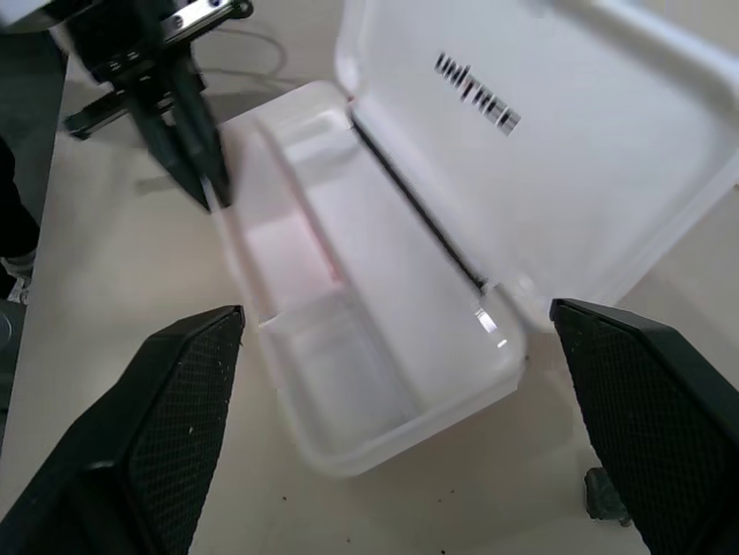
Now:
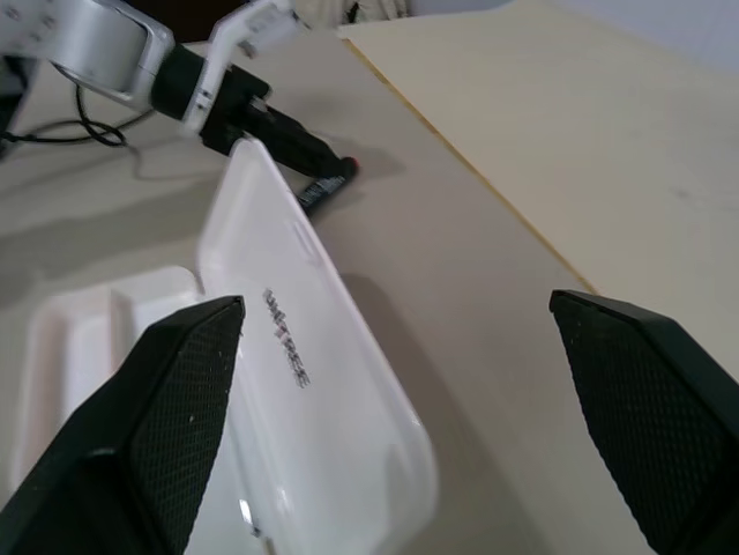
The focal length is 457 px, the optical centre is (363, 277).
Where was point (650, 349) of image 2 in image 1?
on the gripper
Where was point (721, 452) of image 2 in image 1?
on the gripper
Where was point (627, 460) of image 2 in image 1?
on the gripper
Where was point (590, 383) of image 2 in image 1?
on the gripper
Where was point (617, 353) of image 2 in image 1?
on the gripper
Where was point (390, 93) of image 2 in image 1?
out of view
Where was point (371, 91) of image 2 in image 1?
out of view
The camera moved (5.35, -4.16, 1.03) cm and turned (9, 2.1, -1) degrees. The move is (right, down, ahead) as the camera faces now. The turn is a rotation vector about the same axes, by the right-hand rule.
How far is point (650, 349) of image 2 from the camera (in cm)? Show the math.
Same point in image 1: it moves with the camera, so can't triangulate
Estimated depth ~ 6.9 cm
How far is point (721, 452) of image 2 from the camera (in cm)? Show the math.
Same point in image 1: it moves with the camera, so can't triangulate
Estimated depth ~ 5.6 cm
